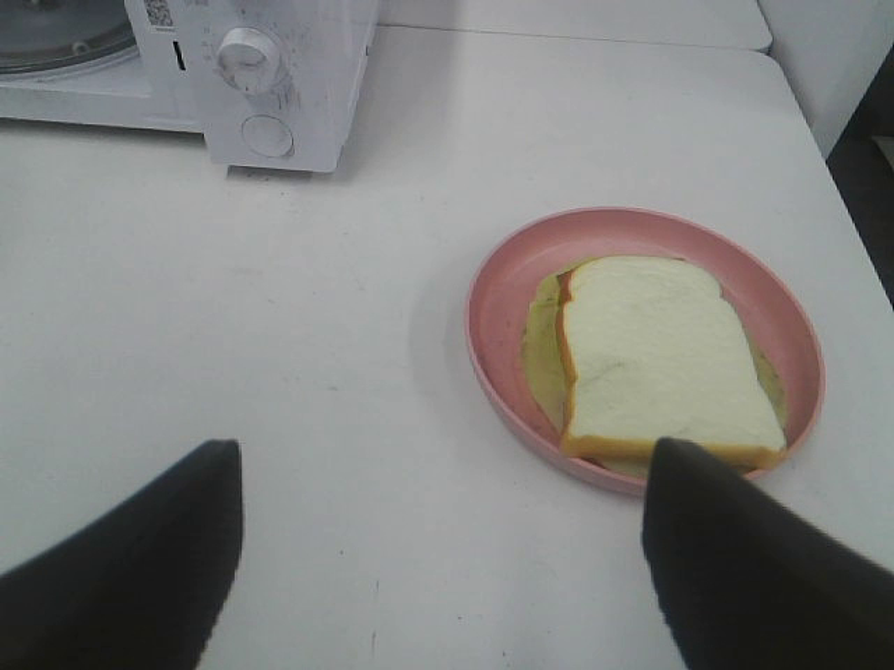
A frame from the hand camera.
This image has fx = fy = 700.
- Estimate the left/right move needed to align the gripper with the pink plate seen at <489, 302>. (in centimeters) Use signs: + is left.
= -3.4
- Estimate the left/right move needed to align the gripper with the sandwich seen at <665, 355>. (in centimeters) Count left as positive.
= -12.4
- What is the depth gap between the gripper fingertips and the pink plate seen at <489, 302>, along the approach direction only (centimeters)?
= 32.1
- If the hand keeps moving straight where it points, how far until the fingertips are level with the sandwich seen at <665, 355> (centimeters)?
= 24.2
